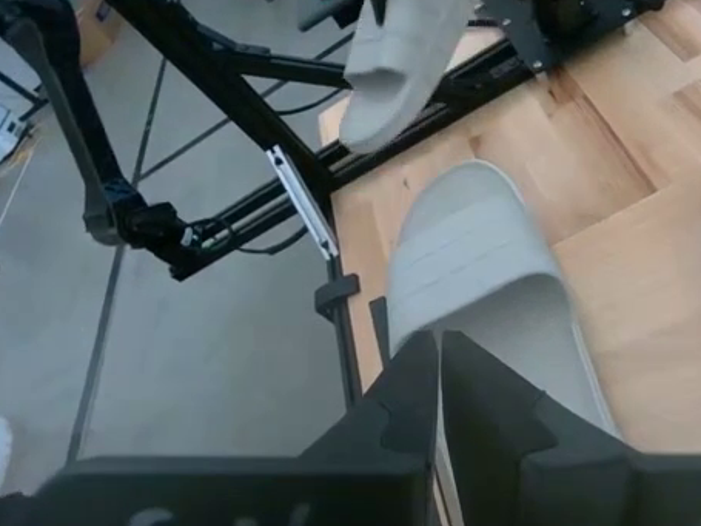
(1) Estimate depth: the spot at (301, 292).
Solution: 1.9 m
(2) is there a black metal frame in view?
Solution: yes, there is
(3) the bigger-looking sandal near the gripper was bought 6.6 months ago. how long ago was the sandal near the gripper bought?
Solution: 6.6 months ago
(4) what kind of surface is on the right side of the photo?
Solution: it's a light wooden tabletop with a plank pattern.
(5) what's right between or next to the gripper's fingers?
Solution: a light grey slide sandal
